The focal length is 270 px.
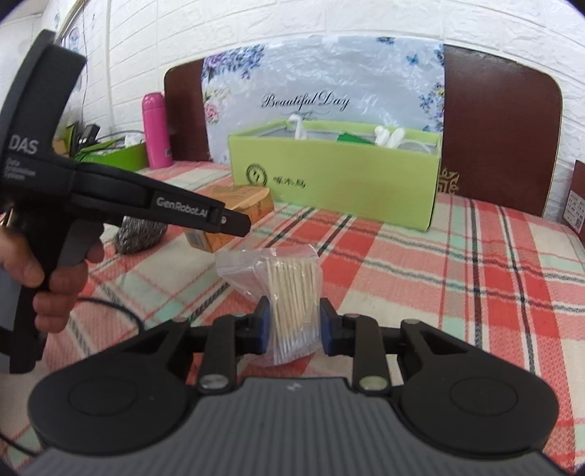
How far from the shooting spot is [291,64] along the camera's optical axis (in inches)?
16.52

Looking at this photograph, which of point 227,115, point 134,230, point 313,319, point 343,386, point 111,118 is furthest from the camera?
point 111,118

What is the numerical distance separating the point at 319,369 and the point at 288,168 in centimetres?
25.1

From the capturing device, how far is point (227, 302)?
20.7 cm

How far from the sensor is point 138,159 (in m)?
0.61

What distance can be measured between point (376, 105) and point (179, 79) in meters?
0.48

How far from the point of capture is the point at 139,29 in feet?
1.81

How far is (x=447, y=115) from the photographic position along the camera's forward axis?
343 millimetres

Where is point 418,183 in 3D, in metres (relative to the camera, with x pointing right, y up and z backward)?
(0.133, 0.056, -0.262)

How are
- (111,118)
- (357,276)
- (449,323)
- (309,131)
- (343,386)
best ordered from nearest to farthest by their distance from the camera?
(343,386)
(449,323)
(357,276)
(309,131)
(111,118)

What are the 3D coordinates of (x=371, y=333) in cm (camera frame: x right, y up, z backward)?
(2.6, -3.2, -8.4)

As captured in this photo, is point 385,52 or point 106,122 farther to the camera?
point 106,122

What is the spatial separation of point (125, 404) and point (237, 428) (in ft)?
0.08

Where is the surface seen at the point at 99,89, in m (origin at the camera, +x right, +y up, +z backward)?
(-0.775, 0.589, -0.758)

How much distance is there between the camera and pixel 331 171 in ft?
1.01

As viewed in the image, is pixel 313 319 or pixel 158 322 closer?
pixel 313 319

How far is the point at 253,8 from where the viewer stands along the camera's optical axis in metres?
0.41

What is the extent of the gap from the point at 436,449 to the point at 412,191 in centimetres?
27.3

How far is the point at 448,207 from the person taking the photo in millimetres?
335

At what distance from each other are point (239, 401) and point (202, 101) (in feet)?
2.09

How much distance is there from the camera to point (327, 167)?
30.9 cm

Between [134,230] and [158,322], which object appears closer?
[158,322]

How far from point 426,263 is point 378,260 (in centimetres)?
4.8
